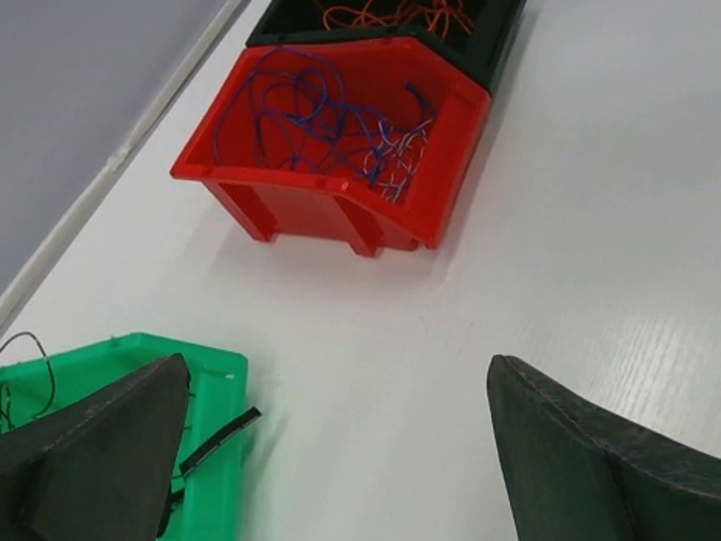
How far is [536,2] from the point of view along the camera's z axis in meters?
0.481

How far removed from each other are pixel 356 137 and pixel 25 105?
30.2 centimetres

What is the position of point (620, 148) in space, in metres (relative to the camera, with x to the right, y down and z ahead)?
(0.163, -0.076, 0.380)

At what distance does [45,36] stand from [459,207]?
1.313ft

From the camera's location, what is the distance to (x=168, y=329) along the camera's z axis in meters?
0.446

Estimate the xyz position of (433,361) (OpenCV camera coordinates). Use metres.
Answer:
(0.043, 0.053, 0.352)

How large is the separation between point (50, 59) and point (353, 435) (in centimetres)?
43.9

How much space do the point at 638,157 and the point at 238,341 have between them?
0.285 meters

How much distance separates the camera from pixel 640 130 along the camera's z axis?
382 mm

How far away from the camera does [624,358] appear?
31.1 cm

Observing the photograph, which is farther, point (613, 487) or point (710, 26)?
point (710, 26)

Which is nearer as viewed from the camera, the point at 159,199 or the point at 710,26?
the point at 710,26

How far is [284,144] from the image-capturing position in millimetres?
472

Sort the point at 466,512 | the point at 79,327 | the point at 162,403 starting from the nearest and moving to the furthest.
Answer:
the point at 162,403
the point at 466,512
the point at 79,327

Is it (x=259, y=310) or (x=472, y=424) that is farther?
(x=259, y=310)

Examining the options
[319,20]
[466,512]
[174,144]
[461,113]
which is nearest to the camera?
[466,512]

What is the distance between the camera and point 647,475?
2.88 inches

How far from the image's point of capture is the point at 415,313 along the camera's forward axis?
0.374 m

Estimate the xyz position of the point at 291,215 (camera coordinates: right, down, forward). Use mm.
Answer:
(-48, -38, 425)

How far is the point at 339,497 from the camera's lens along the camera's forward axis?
33.0 centimetres

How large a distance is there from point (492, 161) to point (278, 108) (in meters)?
0.167

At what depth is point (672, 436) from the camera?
0.929 ft

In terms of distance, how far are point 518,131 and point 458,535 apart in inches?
10.45
